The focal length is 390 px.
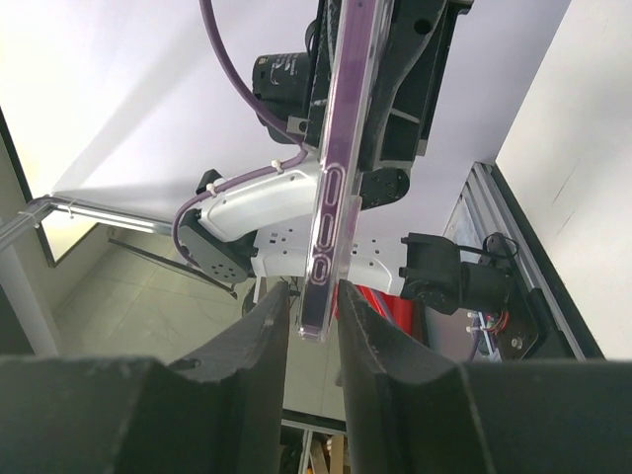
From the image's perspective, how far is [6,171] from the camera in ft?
6.639

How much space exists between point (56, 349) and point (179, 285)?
40.44 inches

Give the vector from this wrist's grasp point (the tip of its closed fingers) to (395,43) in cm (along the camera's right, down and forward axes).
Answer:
(3.6, -10.6, 2.1)

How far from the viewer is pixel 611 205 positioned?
1.163 feet

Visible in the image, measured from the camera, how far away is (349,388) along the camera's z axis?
0.348 feet

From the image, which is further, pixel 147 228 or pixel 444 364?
pixel 147 228

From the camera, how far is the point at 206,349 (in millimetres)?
83

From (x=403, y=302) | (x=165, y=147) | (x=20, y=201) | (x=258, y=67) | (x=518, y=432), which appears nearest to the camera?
(x=518, y=432)

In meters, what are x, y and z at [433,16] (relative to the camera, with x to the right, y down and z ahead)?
(0.052, -0.101, 0.172)

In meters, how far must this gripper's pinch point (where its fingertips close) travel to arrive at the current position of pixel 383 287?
0.343

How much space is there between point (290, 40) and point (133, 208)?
538 mm

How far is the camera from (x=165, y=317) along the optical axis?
2.986 metres

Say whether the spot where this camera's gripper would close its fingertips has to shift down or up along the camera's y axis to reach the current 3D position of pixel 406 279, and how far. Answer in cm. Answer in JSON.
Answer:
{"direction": "down", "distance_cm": 2.8}

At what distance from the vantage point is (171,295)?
124.10 inches

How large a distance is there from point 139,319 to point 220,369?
3.238m

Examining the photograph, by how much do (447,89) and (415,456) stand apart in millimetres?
713

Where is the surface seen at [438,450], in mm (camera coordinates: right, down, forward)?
(13, 22, 40)

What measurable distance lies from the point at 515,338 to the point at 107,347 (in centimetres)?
296.9

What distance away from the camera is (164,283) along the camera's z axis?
3.251 meters

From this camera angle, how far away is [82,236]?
2.878m

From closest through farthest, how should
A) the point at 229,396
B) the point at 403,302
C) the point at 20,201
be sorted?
the point at 229,396 < the point at 403,302 < the point at 20,201

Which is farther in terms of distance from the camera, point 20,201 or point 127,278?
point 127,278

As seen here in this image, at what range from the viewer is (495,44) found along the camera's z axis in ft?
2.012

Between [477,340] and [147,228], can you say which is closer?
[477,340]

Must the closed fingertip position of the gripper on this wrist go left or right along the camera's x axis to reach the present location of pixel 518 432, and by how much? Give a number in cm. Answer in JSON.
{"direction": "right", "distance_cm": 1.7}

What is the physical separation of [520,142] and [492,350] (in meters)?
0.303

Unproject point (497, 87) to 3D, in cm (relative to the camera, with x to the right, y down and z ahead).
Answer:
(30.6, -26.2, 64.9)
